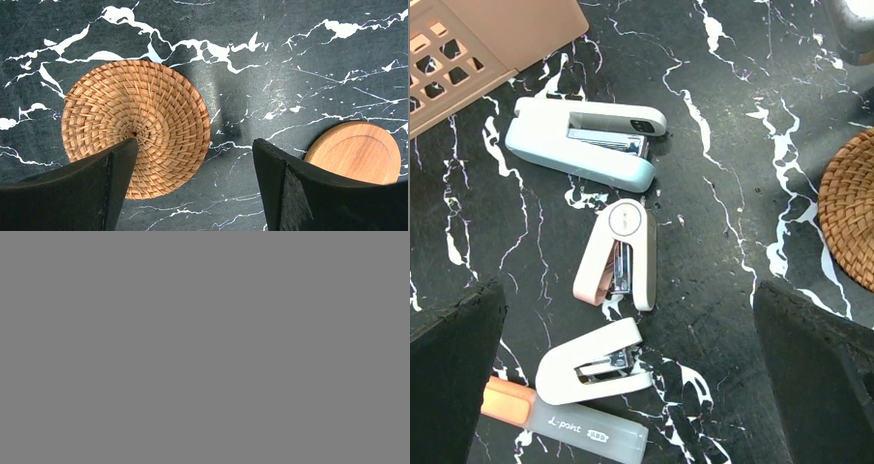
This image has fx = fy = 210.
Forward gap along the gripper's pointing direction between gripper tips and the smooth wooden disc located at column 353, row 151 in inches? 0.2 inches
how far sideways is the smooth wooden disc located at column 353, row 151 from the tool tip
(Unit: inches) 5.3 inches right
